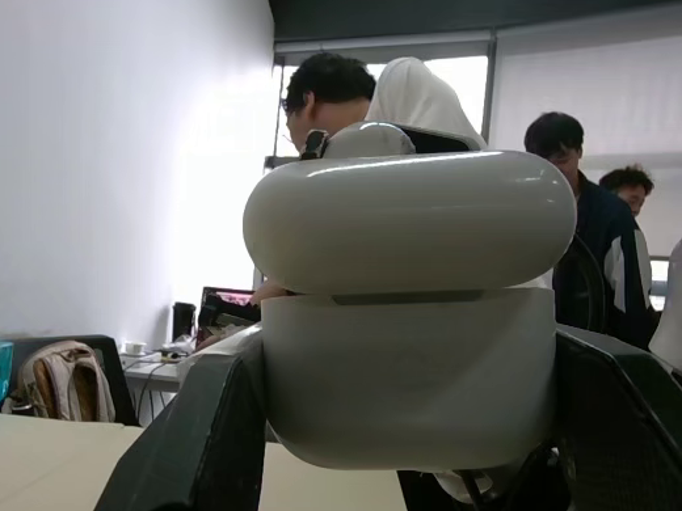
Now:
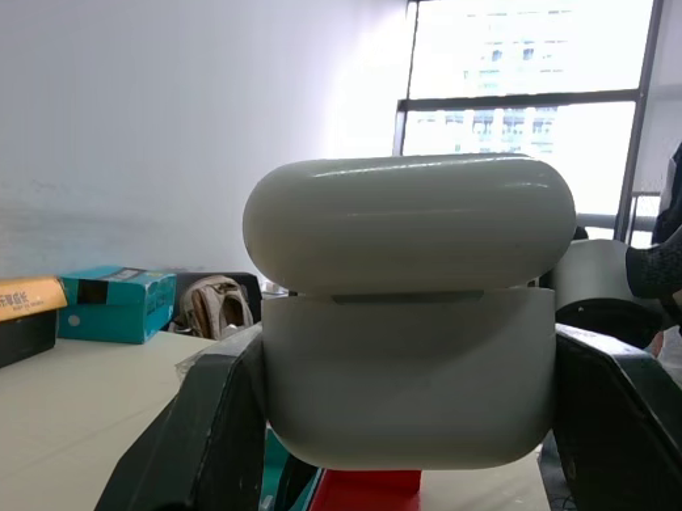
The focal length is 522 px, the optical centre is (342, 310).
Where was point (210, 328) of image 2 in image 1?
[56, 402]
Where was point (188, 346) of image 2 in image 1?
[29, 429]
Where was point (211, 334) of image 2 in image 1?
[58, 410]
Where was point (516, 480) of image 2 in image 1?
out of view
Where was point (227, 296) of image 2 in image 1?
[78, 364]
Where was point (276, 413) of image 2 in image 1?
on the gripper
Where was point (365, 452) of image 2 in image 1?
on the gripper
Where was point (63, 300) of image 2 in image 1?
out of view
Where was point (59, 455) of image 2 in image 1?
out of view
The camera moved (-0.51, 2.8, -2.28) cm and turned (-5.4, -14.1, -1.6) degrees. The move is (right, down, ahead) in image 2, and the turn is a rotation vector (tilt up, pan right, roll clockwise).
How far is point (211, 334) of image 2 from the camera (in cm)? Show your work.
Same point in image 1: (58, 410)
Lens distortion: small
Corrected for the turn = (58, 410) rotated by (5.4, 14.1, 1.6) degrees = (208, 347)
Disparity in y = 347 - 334 = 13 px
Pixels from centre = 347 - 310 = 37 px
Depth = (focal length * move down - pixels from centre * move ahead) / disparity = (522 * 2.8 - 37 * (-2.28)) / 13 = (1461.6 - (-84.36)) / 13 = 1545.96 / 13 = 118.9 cm
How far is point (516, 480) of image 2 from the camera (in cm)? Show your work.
Same point in image 1: out of view, so can't triangulate
Estimated depth ≈ 47.0 cm
